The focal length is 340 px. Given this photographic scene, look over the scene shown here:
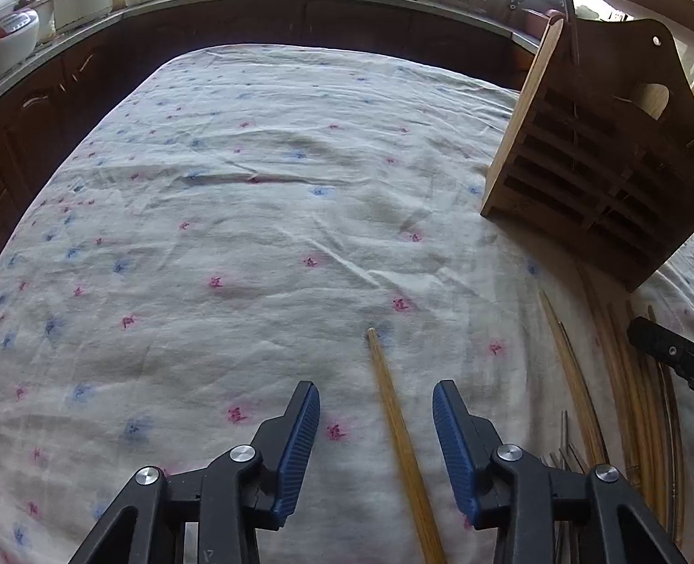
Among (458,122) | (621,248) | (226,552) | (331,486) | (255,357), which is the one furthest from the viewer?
(458,122)

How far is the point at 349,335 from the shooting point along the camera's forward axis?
0.155 m

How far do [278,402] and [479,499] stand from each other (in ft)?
0.298

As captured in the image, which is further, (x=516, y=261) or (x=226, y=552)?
(x=516, y=261)

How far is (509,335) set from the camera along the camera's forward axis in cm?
16.5

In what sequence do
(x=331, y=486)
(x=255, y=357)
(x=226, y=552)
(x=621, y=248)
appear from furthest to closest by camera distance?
(x=621, y=248) → (x=255, y=357) → (x=331, y=486) → (x=226, y=552)

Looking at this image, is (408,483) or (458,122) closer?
(408,483)

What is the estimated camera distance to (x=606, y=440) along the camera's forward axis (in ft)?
0.428

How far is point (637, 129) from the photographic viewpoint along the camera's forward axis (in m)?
0.126

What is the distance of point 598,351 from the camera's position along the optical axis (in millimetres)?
165

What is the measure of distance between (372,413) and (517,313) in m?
0.102

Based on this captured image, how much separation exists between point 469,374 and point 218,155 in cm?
22.2

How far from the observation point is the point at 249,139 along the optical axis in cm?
24.3

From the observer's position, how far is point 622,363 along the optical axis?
0.161 metres

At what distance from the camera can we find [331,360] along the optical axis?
14.6cm

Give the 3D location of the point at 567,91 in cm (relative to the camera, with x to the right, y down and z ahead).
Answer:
(11.9, -10.9, 13.7)

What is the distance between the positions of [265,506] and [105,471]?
0.096m

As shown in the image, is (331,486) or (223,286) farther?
(223,286)

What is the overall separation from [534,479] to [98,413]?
6.54 inches

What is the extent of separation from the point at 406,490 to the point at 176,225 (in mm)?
184

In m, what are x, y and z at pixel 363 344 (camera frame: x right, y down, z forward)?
(0.007, 0.028, 0.153)

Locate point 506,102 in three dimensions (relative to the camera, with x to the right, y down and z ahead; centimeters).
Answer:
(21.3, -25.2, 38.4)

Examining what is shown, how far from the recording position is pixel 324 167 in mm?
229
